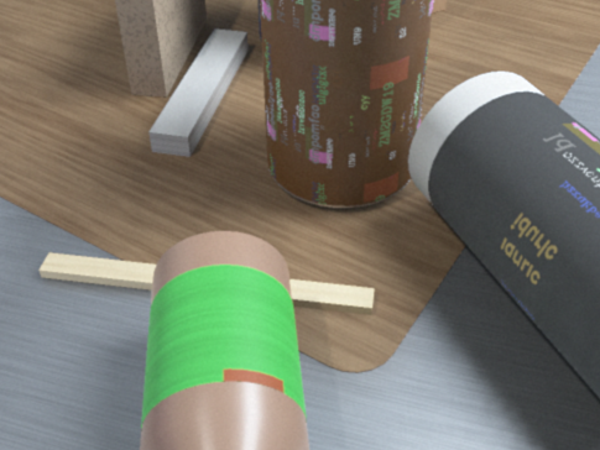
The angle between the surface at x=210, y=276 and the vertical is 85 deg.
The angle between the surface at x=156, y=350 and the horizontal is 54 deg.
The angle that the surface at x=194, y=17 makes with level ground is 90 deg.
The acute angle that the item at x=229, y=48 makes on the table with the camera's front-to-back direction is 13 deg.
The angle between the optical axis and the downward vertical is 47 deg.
